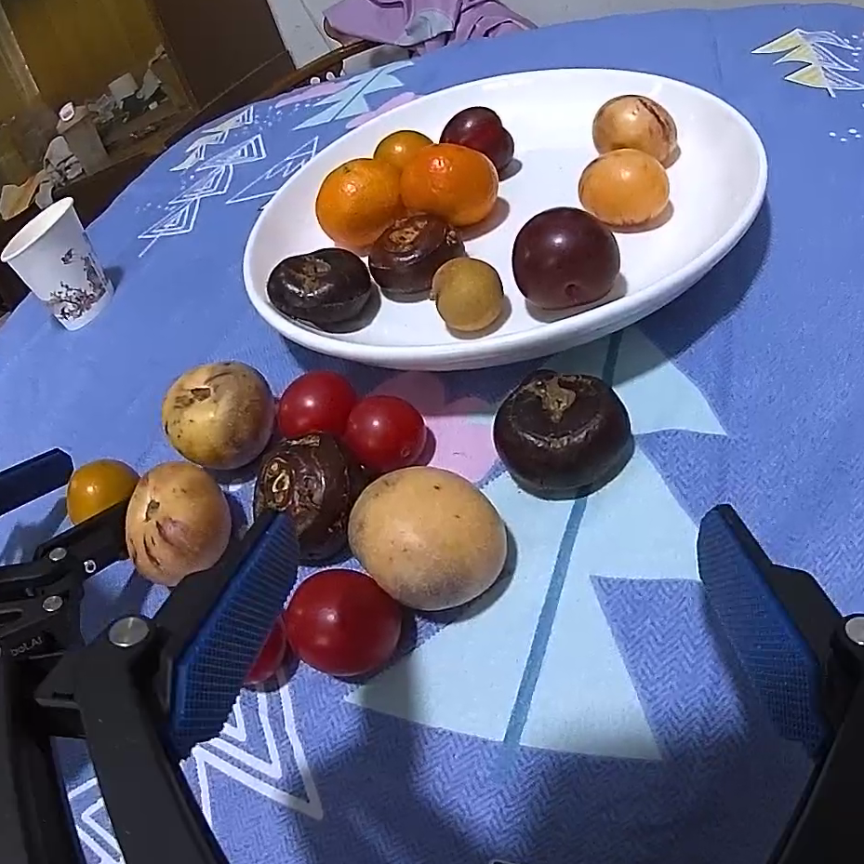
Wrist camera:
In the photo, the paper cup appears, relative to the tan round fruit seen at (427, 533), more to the left.
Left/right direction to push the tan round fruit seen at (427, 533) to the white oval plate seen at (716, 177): right.
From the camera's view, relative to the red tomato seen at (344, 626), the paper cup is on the left.
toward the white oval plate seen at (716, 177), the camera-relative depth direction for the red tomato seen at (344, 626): farther
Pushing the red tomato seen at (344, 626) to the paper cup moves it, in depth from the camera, farther
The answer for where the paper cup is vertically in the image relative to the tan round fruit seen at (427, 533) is up.
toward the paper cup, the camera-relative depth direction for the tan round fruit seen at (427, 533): farther
